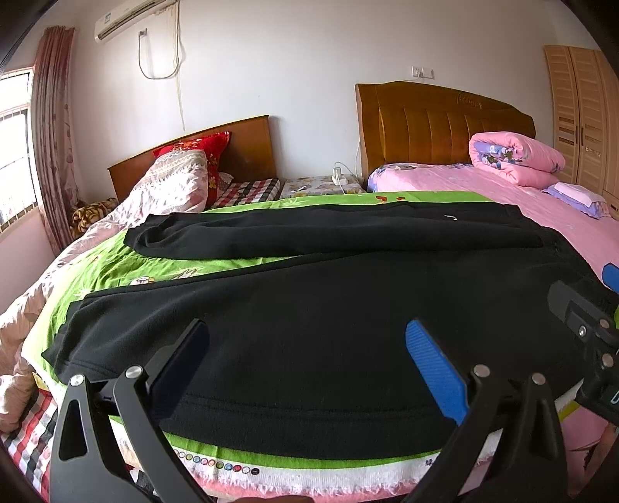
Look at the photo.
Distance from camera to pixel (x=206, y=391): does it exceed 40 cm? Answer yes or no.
No.
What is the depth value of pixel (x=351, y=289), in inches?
About 10.3 in.
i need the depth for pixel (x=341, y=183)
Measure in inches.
About 54.8 in.
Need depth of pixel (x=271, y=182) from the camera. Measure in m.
About 1.533 m.
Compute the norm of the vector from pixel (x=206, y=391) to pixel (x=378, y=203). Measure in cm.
About 48.5 cm.
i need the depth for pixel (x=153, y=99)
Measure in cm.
About 126.0 cm.
